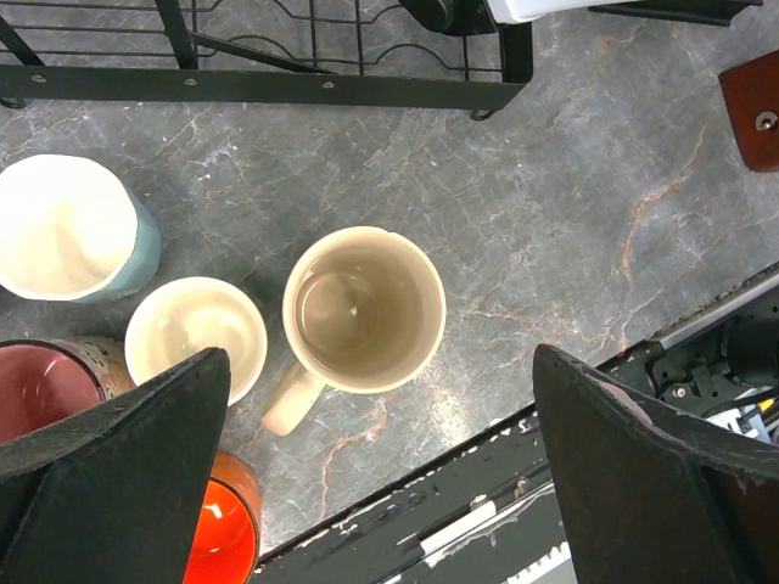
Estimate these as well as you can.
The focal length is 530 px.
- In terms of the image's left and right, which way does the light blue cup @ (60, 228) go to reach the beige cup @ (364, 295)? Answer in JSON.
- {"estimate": "right"}
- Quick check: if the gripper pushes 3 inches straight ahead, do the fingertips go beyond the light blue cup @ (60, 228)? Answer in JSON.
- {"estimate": false}
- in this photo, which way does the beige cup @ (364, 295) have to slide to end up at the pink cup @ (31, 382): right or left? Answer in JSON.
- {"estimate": "left"}
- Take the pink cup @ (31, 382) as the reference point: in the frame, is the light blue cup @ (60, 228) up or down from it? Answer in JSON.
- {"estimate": "up"}
